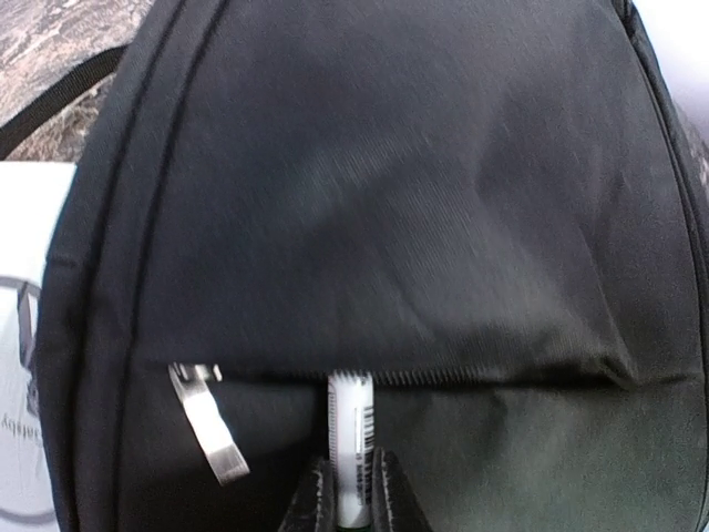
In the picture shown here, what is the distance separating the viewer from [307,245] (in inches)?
3.50

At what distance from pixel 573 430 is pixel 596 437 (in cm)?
1.2

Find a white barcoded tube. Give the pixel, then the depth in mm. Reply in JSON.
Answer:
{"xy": [351, 426], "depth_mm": 87}

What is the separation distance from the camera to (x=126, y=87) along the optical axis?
9.3 cm

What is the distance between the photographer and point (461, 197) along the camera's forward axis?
0.308ft

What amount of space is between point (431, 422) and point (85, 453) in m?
0.100

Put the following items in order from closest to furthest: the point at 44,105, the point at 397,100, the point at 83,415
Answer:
the point at 83,415
the point at 397,100
the point at 44,105

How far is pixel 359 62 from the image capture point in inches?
4.02

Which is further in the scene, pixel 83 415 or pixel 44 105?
pixel 44 105

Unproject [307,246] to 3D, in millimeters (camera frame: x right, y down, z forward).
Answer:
(-9, -5, 89)

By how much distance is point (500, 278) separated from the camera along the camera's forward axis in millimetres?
89

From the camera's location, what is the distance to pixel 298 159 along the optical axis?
0.305 feet

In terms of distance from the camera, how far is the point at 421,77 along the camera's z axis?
0.104 m

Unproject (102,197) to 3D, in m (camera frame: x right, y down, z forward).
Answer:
(-0.065, -0.019, 0.086)

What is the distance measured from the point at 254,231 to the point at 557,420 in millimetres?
121

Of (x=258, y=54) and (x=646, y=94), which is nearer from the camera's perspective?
(x=258, y=54)

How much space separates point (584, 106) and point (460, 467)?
5.91 inches

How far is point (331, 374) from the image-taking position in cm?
8.7
